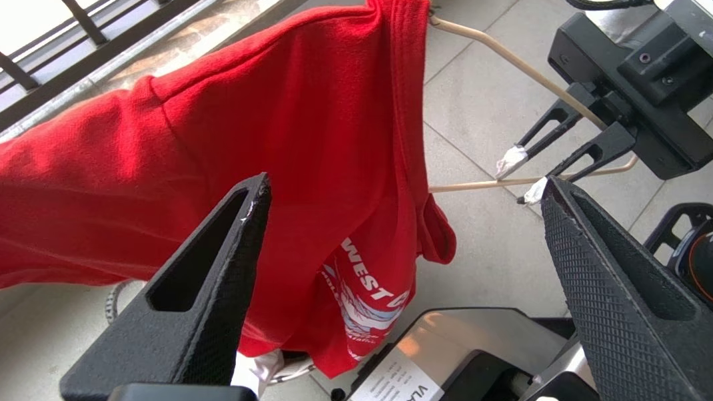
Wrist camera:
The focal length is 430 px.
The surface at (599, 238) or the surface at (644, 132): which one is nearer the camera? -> The surface at (599, 238)
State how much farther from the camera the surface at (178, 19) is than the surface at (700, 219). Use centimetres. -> 35.2 centimetres
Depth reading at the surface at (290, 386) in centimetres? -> 87.7 centimetres
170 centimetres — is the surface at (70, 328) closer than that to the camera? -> Yep
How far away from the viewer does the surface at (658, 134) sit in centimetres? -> 24.9 centimetres
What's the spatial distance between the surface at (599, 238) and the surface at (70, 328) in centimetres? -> 107.8 centimetres
